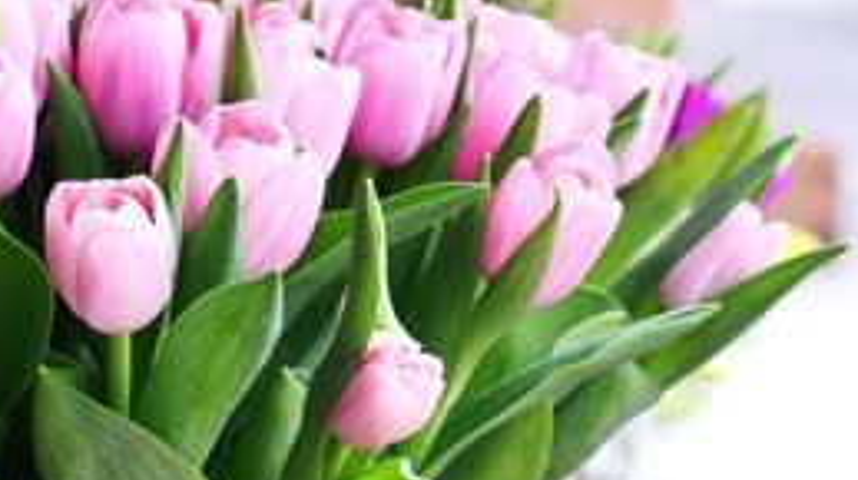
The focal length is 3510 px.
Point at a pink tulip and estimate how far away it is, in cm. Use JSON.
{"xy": [399, 77], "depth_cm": 130.9}
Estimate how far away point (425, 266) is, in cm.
130.8
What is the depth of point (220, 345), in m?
1.202
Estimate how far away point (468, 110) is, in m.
1.337
